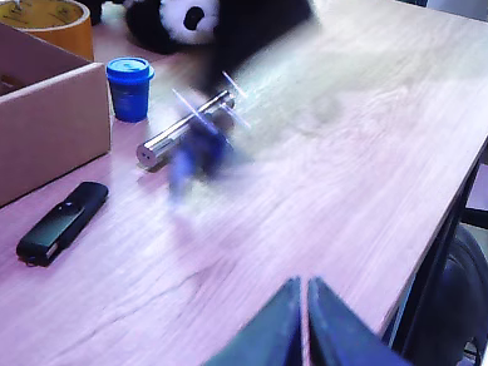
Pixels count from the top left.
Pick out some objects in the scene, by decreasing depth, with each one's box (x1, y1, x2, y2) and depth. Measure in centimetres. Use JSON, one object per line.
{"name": "blue cup with lid", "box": [107, 56, 154, 123], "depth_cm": 42.0}
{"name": "silver metal cylinder", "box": [137, 90, 235, 169], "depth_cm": 38.2}
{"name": "black usb flash drive", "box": [16, 182, 108, 266], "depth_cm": 32.4}

